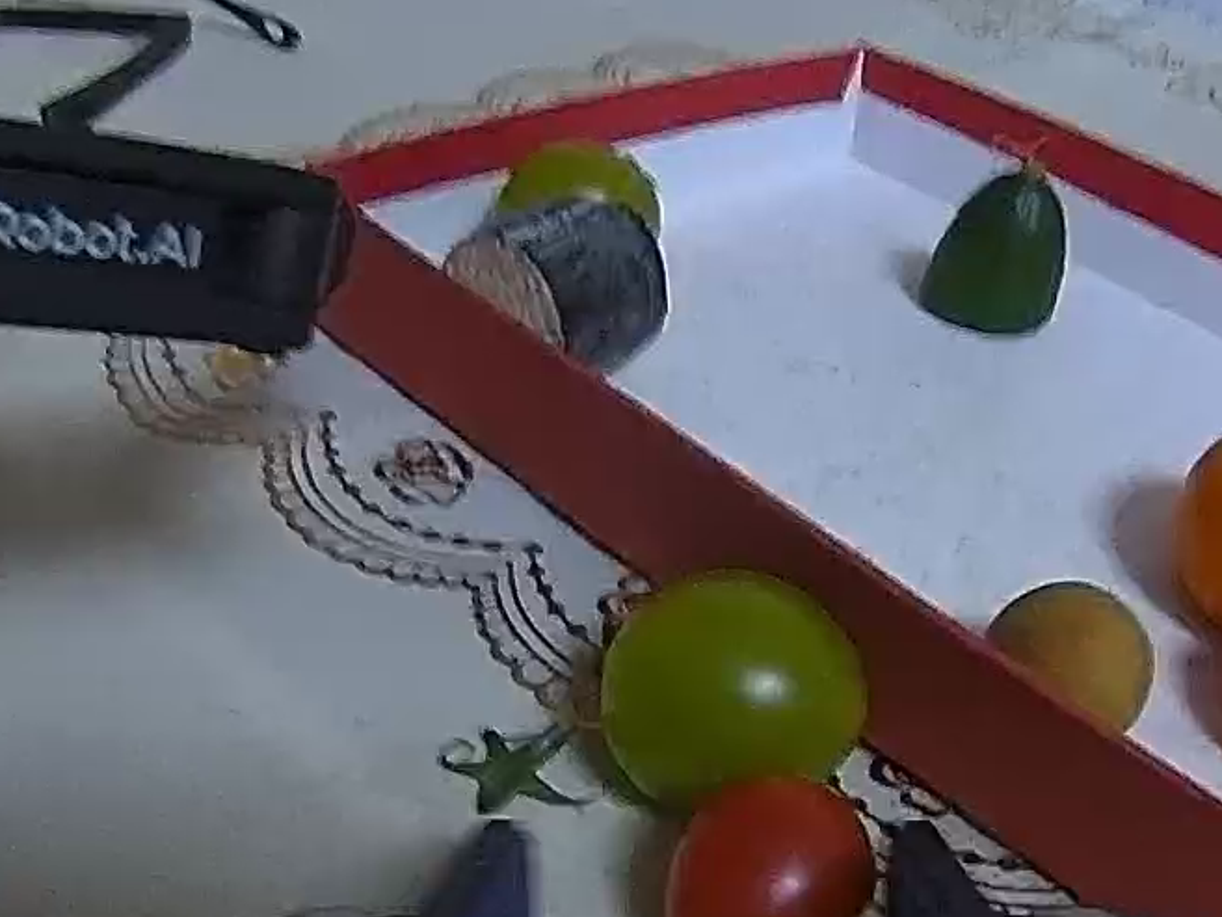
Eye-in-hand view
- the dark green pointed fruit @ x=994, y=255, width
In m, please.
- 0.029 meters
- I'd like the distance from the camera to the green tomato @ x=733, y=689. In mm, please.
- 178 millimeters
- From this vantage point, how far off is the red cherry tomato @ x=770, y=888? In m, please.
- 0.157 meters
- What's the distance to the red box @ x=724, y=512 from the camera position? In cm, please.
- 20.3 centimeters
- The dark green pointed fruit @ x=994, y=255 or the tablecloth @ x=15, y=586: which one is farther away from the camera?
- The dark green pointed fruit
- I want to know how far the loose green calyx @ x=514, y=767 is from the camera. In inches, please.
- 7.6 inches
